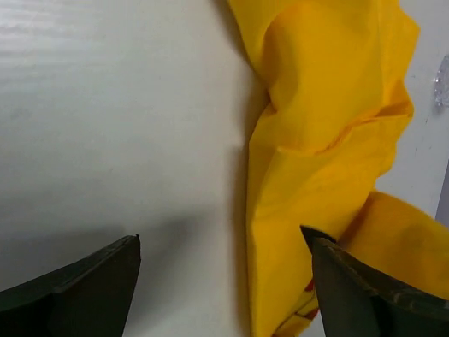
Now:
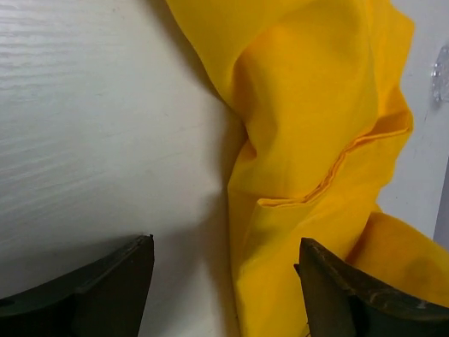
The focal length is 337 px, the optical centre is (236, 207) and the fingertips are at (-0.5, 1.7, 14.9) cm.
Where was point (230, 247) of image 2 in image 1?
[247, 189]
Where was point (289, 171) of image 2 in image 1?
[304, 126]
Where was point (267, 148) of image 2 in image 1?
[287, 104]
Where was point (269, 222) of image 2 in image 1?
[285, 168]
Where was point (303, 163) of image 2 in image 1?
[316, 122]
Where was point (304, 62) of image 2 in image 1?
[323, 34]
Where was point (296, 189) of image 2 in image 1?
[309, 144]
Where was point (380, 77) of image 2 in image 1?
[386, 69]
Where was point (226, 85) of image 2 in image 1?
[256, 52]
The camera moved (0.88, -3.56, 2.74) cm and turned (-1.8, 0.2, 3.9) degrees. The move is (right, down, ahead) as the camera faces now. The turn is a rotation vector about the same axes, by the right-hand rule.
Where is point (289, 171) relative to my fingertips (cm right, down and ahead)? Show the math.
Match in image 1: (304, 126)
Lens distortion: small
With the camera's turn undone = (304, 126) rotated by (1.8, -0.2, -3.9) degrees = (297, 110)
Parallax in y = 110 − 171 = -61 px
Pixels from centre = 110 − 207 = -97 px
Depth = (focal length × move down − pixels from centre × move ahead) ÷ parallax = (337 × (-3.56) − (-97) × 2.74) ÷ (-61) = (-1199.72 − (-265.78)) ÷ (-61) = -933.94 ÷ (-61) = 15.3 cm
Right of the camera = (x − centre x) × depth ÷ focal length = (289 − 236) × 15.3 ÷ 337 = 2.4 cm
Down from the camera = (y − centre y) × depth ÷ focal length = (171 − 207) × 15.3 ÷ 337 = -1.6 cm
Offset = (right, down, depth) − fingertips = (2.4, -1.6, 15.3) − (-0.5, 1.7, 14.9) = (2.9, -3.3, 0.4) cm
Is that point where the fingertips would close? no
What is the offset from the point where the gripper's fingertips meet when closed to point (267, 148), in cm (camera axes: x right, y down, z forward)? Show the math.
Match in image 1: (287, 104)
Lens distortion: small
With the camera's turn undone = (287, 104) rotated by (1.8, -0.2, -3.9) degrees = (279, 89)
Parallax in y = 89 − 148 = -59 px
Pixels from centre = 89 − 207 = -118 px
Depth = (focal length × move down − pixels from centre × move ahead) ÷ parallax = (337 × (-3.56) − (-118) × 2.74) ÷ (-59) = (-1199.72 − (-323.32)) ÷ (-59) = -876.4 ÷ (-59) = 14.9 cm
Right of the camera = (x − centre x) × depth ÷ focal length = (267 − 236) × 14.9 ÷ 337 = 1.4 cm
Down from the camera = (y − centre y) × depth ÷ focal length = (148 − 207) × 14.9 ÷ 337 = -2.6 cm
Offset = (right, down, depth) − fingertips = (1.4, -2.6, 14.9) − (-0.5, 1.7, 14.9) = (1.9, -4.3, 0.0) cm
Is that point where the fingertips would close? no
